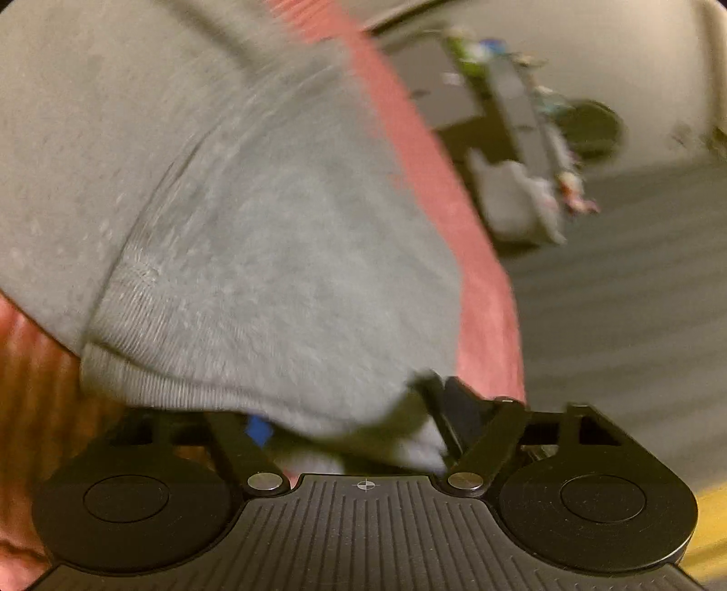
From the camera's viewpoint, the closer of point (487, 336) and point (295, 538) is point (295, 538).
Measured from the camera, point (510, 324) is 31.1 in away.
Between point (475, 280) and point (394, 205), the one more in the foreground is point (394, 205).
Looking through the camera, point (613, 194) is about 64.5 in away.
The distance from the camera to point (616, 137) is 59.1 in.
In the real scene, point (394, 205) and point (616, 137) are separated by 86.9 in, point to point.
